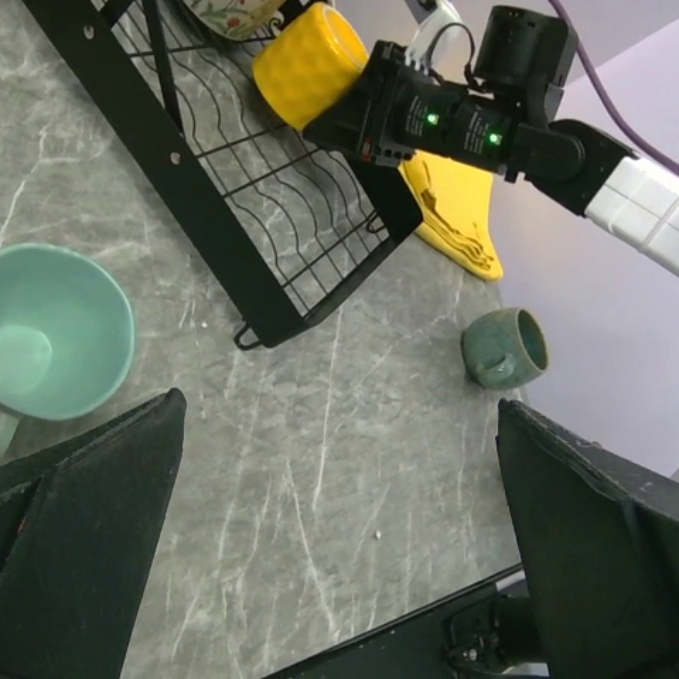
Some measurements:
Question: To grasp the glossy yellow mug near (311, 64), what opening width is needed? In cm, please. Round it.
Answer: 10 centimetres.

Question: hey which is further back, the glossy yellow mug near (311, 64) or the teal-glazed mug near (44, 321)
Answer: The glossy yellow mug.

Question: what is distance of the dish rack near (289, 219) to the camera
In cm, please. Round it.
Answer: 55 centimetres.

